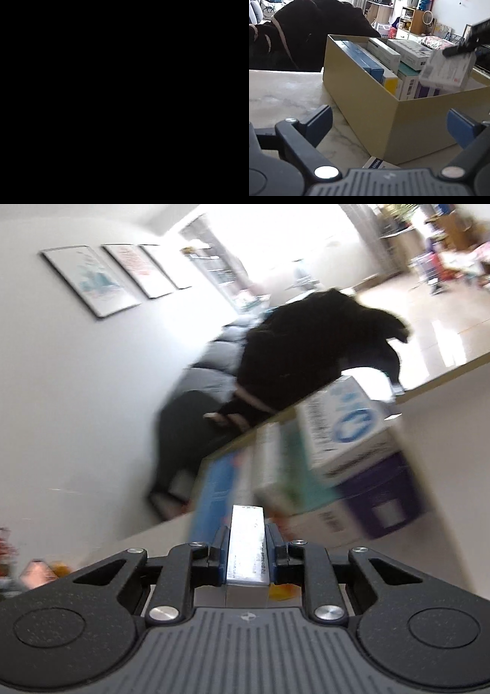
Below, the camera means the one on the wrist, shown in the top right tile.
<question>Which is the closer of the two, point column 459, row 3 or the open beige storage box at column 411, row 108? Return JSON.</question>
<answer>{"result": "open beige storage box at column 411, row 108"}</answer>
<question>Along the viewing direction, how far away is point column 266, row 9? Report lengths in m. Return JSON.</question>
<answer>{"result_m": 2.521}</answer>
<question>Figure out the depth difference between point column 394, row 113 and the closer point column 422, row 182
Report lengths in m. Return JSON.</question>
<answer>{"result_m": 0.187}</answer>
